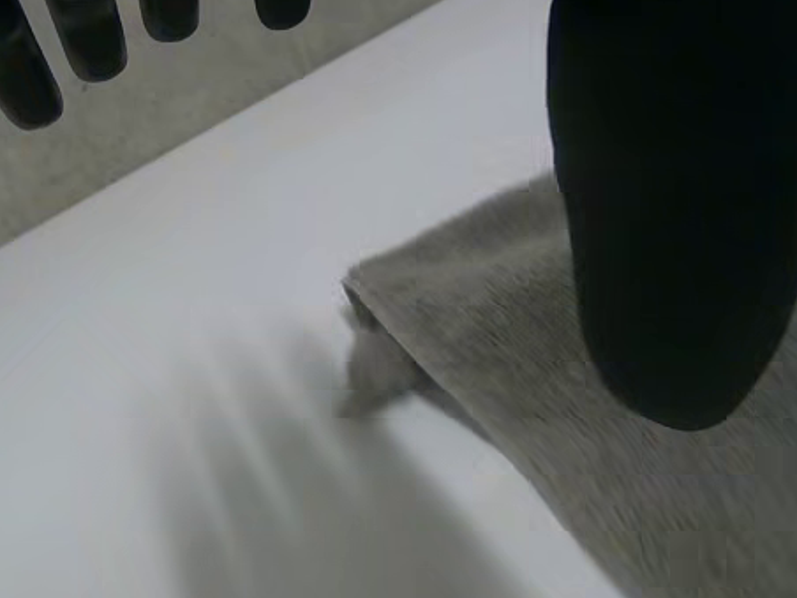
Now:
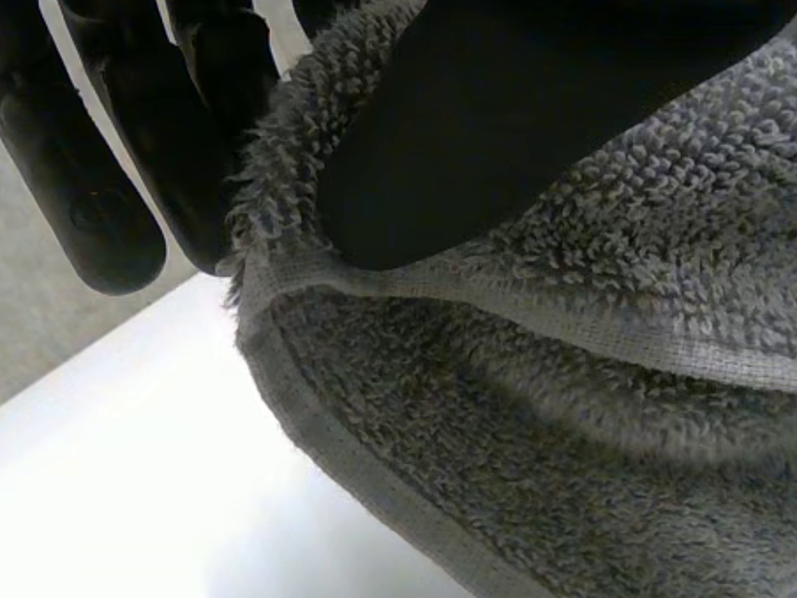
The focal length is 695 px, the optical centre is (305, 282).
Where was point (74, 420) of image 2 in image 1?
[38, 288]
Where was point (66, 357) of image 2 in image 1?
[29, 226]
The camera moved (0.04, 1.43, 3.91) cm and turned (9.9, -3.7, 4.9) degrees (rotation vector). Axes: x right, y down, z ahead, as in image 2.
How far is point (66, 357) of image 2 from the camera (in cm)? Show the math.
Match in image 1: (29, 226)
Lens distortion: small
Without the rotation = (29, 226) rotated by (-9.9, 3.7, -4.9) degrees = (80, 368)
Disparity in x = 80 - 66 = 14 px
Pixels from centre = 80 - 305 = -225 px
Depth = (focal length × move right - pixels from centre × move ahead) / disparity = (695 × 0.04 - (-225) × 3.91) / 14 = (27.8 - (-879.75)) / 14 = 907.55 / 14 = 64.8 cm
